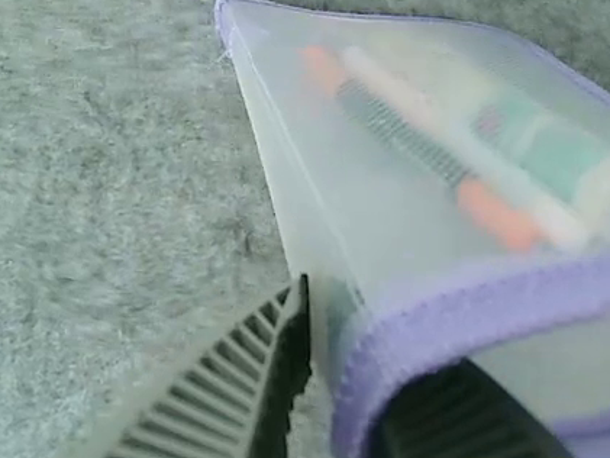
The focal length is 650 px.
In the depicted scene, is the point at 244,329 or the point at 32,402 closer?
the point at 244,329

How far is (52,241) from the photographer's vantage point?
28.3 cm

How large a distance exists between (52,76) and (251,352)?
0.702 feet

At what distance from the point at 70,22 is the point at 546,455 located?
0.854 feet

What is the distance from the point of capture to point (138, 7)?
27.9 centimetres

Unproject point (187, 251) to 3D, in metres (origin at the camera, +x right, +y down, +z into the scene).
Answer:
(-0.049, 0.009, 0.284)

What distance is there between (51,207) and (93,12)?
0.083 m

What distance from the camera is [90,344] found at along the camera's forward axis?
28.5 cm

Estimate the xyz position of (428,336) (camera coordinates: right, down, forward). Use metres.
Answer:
(0.018, 0.016, 0.095)

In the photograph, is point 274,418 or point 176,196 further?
point 176,196

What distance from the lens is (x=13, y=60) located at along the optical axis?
10.95 inches

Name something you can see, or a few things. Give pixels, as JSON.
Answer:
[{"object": "stationery", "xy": [486, 154]}, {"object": "clear pouch", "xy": [339, 132]}]

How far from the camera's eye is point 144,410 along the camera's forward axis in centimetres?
9.2

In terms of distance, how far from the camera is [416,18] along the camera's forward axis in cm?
27.9

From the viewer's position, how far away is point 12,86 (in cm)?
27.9

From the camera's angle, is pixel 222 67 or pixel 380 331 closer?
pixel 380 331

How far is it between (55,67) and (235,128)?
0.251 feet

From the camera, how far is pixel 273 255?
0.937 feet
